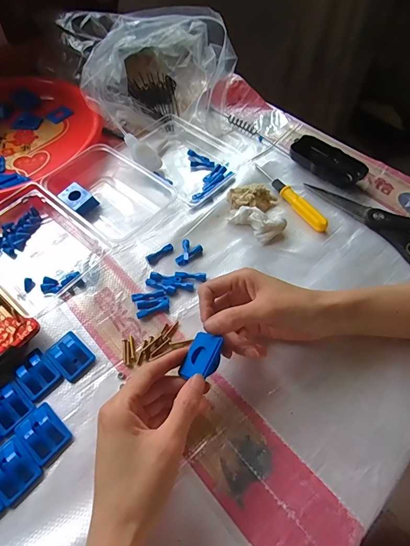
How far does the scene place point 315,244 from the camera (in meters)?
0.445

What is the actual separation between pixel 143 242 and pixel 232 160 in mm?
194

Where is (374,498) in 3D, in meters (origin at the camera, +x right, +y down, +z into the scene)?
(0.140, 0.186, 0.308)

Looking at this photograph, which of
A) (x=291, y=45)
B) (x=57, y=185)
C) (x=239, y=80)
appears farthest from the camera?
(x=291, y=45)

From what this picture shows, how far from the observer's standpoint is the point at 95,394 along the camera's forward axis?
348mm

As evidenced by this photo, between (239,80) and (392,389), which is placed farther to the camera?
(239,80)

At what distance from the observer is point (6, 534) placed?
290 mm

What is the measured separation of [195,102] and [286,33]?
1.029 meters

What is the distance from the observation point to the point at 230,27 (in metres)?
1.361

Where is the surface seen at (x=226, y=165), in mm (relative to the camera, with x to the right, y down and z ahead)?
(32, -165, 526)

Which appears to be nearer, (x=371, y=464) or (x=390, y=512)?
(x=371, y=464)

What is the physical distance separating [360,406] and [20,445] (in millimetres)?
308

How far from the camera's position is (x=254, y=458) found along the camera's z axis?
0.319 meters

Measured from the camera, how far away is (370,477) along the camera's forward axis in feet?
1.031

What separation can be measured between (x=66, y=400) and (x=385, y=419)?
0.300 meters

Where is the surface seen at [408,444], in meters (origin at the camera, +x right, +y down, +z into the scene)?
(0.182, 0.152, 0.329)

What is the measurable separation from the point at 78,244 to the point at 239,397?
0.882 feet

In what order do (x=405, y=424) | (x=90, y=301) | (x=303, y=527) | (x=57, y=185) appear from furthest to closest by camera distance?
1. (x=57, y=185)
2. (x=90, y=301)
3. (x=405, y=424)
4. (x=303, y=527)

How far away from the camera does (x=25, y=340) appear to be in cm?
35.5

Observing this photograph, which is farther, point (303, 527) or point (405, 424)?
point (405, 424)

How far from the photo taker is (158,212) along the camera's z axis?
47.2cm

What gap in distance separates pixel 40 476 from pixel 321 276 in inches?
13.42

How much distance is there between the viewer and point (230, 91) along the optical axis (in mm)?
617
